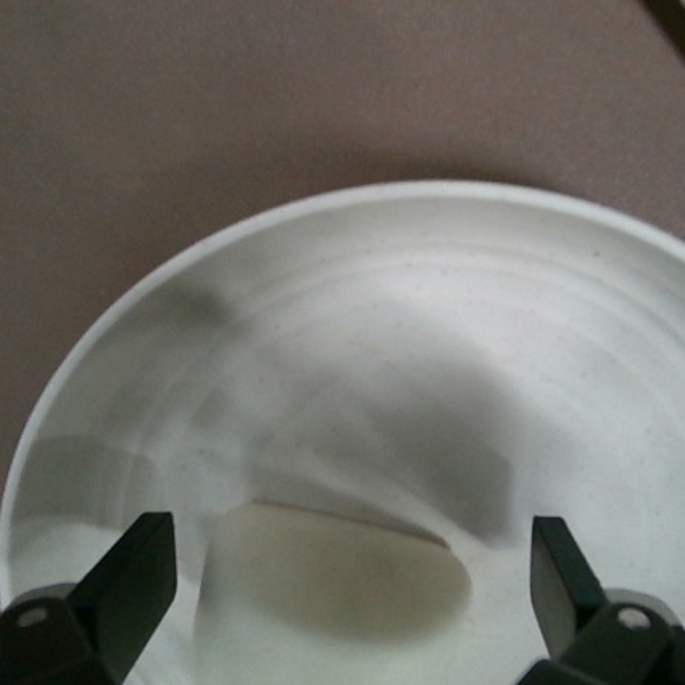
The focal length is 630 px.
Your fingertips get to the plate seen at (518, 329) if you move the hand 3.9 cm to the right, 6.1 cm up and 1.5 cm back.
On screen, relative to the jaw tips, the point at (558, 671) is lower.
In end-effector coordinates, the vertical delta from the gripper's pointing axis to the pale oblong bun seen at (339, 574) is 0.5 cm down.
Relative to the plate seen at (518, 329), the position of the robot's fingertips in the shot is lower.
